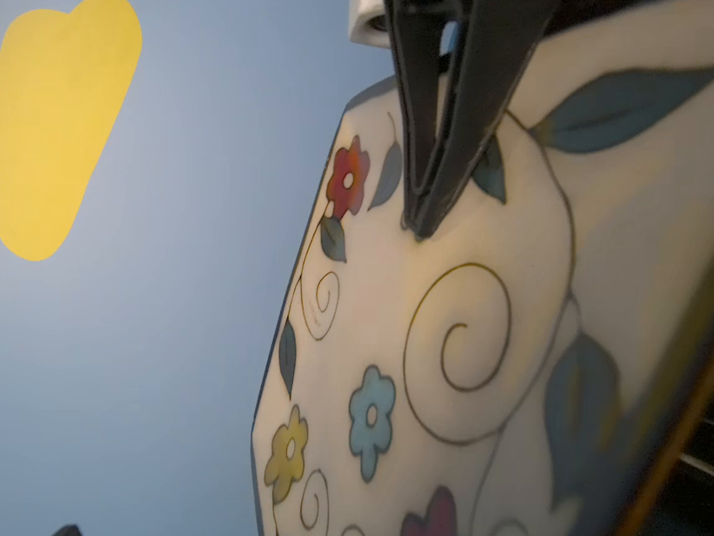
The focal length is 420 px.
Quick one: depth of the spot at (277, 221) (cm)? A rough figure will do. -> 44 centimetres
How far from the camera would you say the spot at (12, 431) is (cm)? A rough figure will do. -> 35 centimetres
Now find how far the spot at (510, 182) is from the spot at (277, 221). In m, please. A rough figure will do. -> 0.34 metres
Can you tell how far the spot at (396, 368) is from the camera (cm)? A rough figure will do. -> 15 centimetres
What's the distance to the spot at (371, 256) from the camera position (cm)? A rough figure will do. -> 19 centimetres
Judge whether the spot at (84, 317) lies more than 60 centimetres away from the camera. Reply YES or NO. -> NO
